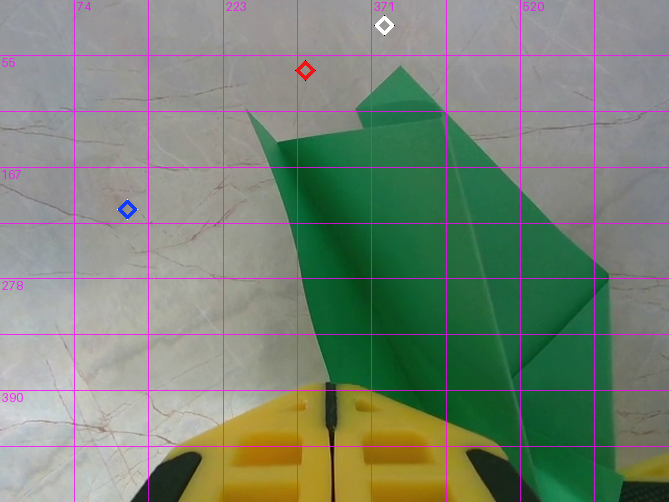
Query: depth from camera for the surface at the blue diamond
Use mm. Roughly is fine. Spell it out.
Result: One hundred thirty-five millimetres.
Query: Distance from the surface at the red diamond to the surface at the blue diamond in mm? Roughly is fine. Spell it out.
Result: Seventy-five millimetres.
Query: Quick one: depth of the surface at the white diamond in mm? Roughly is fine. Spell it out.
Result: One hundred thirty-three millimetres.
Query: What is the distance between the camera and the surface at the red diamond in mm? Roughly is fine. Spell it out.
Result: One hundred thirty-three millimetres.
